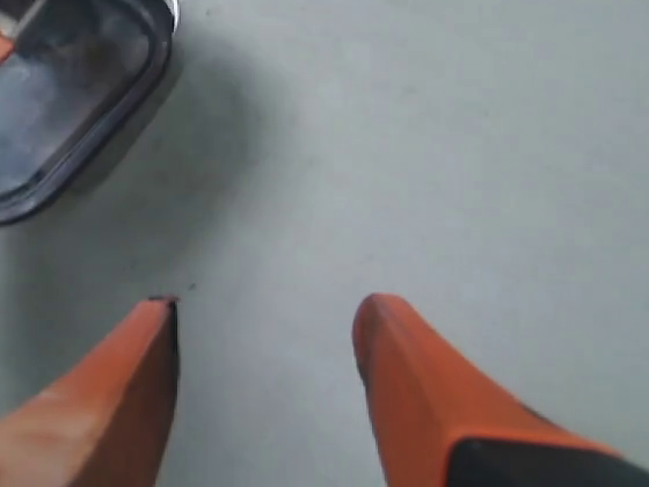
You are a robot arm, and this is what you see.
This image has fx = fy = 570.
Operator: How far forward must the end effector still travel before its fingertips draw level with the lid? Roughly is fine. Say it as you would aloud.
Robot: Nine inches.
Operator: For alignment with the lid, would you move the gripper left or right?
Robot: Left.
